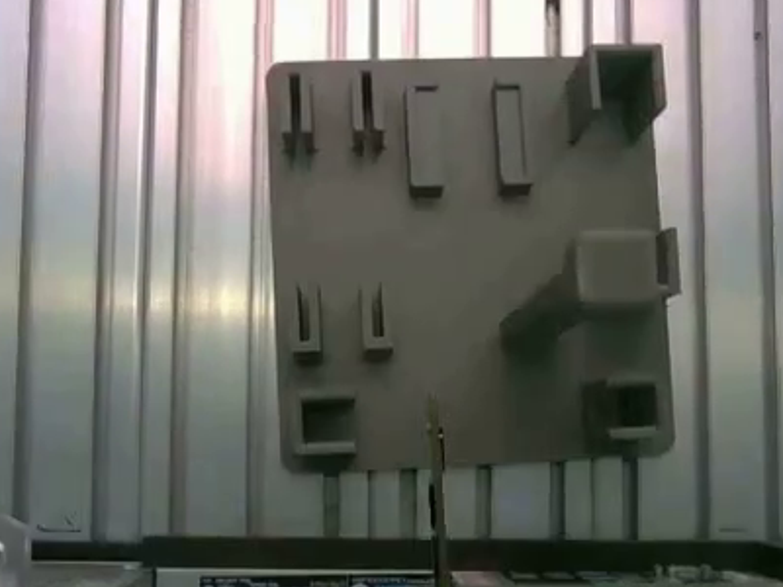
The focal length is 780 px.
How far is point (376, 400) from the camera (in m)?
0.400
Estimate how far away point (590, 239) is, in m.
0.271
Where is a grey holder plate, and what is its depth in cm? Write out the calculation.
Position in the image: (476, 257)
Endpoints: (465, 62), (485, 463)
Size in pixels = √((485 − 465)² + (463 − 62)²) = 401 px
Actual size ≈ 21.3 cm
Distance = focal length × actual size ÷ size in pixels = 780 × 21.3 ÷ 401 = 41.4 cm
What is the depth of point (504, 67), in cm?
41.4
